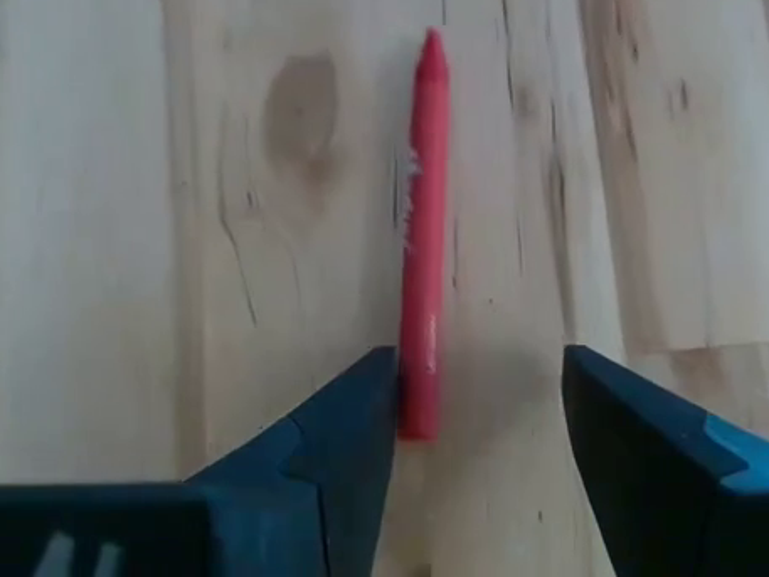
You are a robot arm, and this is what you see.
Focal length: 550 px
Tell me how the hand must move, in its own frame, to be at the red crayon. I need it in inches. Round it.
Left: 0 inches, up: 1 inch, forward: 1 inch.
